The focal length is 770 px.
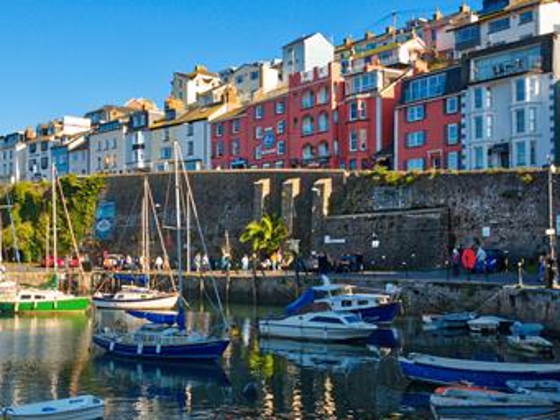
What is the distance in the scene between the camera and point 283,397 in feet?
68.5

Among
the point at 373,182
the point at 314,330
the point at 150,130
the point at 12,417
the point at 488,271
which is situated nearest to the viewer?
the point at 12,417

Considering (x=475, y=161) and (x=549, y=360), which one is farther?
(x=475, y=161)

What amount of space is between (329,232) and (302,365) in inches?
955

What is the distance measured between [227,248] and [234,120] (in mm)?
19033

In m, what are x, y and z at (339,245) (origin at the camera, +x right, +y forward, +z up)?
(3.80, 50.00, -2.29)

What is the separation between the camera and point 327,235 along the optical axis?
50291 millimetres

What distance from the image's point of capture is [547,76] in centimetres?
4760

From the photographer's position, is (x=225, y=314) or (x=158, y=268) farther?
(x=158, y=268)

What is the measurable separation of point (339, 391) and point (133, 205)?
43.2 metres

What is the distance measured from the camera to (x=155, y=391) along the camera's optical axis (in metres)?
22.3

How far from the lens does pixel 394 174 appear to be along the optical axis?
4843cm

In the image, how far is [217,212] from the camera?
5767 cm

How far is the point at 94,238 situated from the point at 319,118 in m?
21.3

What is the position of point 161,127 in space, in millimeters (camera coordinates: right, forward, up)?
(-12097, 78463, 8473)

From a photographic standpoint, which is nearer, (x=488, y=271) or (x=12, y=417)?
(x=12, y=417)

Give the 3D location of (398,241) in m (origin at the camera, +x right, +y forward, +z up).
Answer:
(7.14, 47.10, -1.95)

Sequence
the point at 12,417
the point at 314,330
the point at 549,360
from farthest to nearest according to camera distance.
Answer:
the point at 314,330, the point at 549,360, the point at 12,417

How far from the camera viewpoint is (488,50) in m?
50.0

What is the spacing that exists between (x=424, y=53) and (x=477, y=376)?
188ft

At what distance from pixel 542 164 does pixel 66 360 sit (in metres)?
31.7

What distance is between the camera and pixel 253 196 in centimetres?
5589

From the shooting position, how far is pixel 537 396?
630 inches
